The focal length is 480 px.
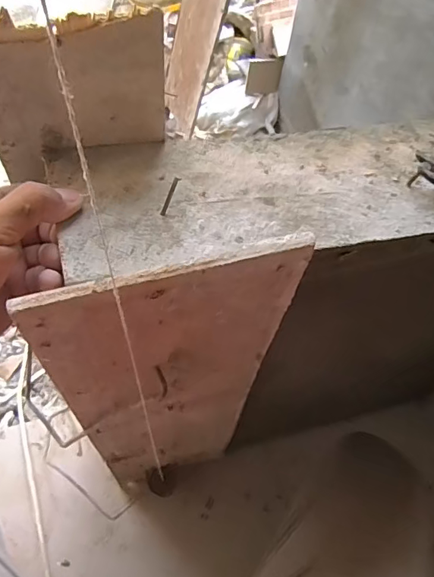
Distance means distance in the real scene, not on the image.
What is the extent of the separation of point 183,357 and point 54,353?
0.356 feet

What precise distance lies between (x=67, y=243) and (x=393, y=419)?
73.5 centimetres

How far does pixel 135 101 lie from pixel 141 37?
4.7 centimetres

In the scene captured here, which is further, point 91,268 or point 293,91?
point 293,91

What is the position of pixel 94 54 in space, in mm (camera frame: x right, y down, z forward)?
(-73, -141, 273)

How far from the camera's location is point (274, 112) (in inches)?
46.76

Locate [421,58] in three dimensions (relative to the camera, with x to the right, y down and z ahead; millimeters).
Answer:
(284, -323, 672)

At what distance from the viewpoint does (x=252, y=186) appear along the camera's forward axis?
0.33 meters

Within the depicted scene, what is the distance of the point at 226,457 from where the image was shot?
0.81m

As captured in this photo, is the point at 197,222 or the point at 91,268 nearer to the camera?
the point at 91,268

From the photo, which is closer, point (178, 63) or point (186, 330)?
point (186, 330)

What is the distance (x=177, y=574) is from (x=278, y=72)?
1045mm

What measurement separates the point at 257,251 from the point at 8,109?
0.18m

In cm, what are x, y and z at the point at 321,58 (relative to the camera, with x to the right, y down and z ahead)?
(20.6, -45.6, 93.3)

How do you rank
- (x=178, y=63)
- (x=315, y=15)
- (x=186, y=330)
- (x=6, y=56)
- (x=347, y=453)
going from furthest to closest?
(x=178, y=63)
(x=315, y=15)
(x=347, y=453)
(x=186, y=330)
(x=6, y=56)

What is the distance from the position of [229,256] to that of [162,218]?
62 millimetres

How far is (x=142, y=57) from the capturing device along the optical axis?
28.2 centimetres

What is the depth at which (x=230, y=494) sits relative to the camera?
80.1 centimetres

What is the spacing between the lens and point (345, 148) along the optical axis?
1.234 ft

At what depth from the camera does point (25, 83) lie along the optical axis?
27.1 centimetres

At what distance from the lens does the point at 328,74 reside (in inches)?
36.69

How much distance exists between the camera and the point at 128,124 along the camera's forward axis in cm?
32.5

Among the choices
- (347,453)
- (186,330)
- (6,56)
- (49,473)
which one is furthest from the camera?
(49,473)
